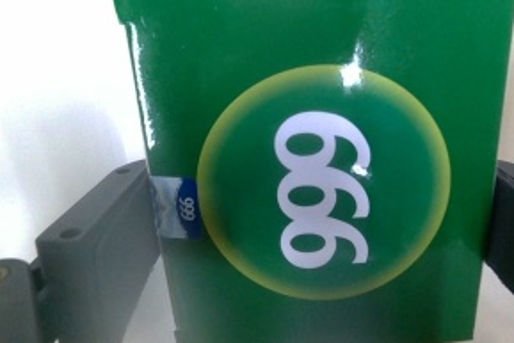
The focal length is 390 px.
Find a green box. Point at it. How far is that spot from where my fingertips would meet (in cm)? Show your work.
Where the fingertips would meet: pixel (312, 176), depth: about 11.2 cm
Green box: pixel (321, 87), depth: about 7.7 cm
Ahead = object depth - fingertip depth = 7.7 - 11.2 = -3.5 cm
Right of the fingertips: about -0.1 cm
Down from the fingertips: about -2.0 cm
Distance = sqrt(ahead^2 + right^2 + down^2) = sqrt((-3.5)^2 + (-0.1)^2 + (-2.0)^2) = 4.0 cm
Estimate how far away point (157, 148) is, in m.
0.082
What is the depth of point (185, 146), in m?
0.082
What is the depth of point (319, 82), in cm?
7.7
